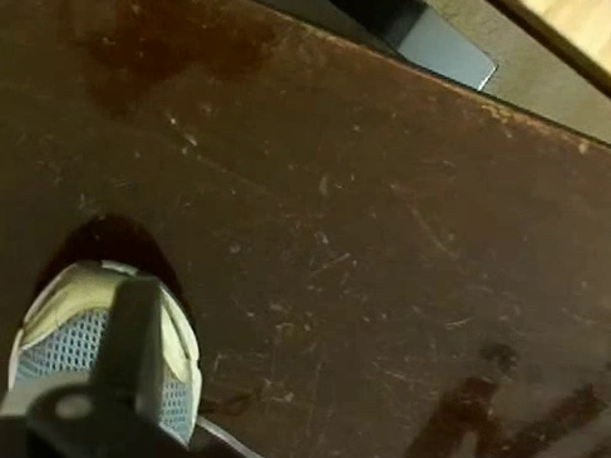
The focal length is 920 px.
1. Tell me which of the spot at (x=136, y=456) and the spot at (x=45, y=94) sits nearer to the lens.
Of the two, the spot at (x=136, y=456) and the spot at (x=45, y=94), the one nearest the camera is the spot at (x=136, y=456).
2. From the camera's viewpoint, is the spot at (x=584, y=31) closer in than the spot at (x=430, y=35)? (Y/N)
Y
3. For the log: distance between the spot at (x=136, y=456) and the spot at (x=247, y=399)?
The spot at (x=136, y=456) and the spot at (x=247, y=399) sit about 44.9 cm from each other.
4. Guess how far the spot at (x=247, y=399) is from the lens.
In camera coordinates, the spot at (x=247, y=399) has a depth of 54.5 cm.
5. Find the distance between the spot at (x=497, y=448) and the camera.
The distance from the camera to the spot at (x=497, y=448) is 58.4 cm.
